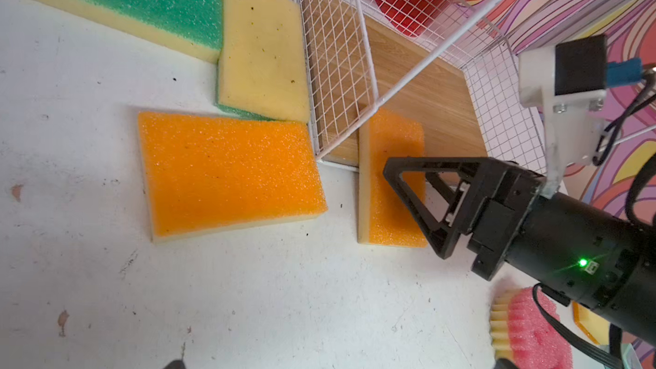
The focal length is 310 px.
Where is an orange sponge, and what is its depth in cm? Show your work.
Location: (229, 173)
Endpoints: (145, 177), (312, 152)
Size in pixels = √((312 − 145)² + (177 − 152)²) = 169 px
True size ≈ 11.4 cm
Distance = focal length × true size ÷ size in pixels = 310 × 11.4 ÷ 169 = 20.9 cm
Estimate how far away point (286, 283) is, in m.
0.221
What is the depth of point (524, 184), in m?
0.183
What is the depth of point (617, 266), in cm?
17.8
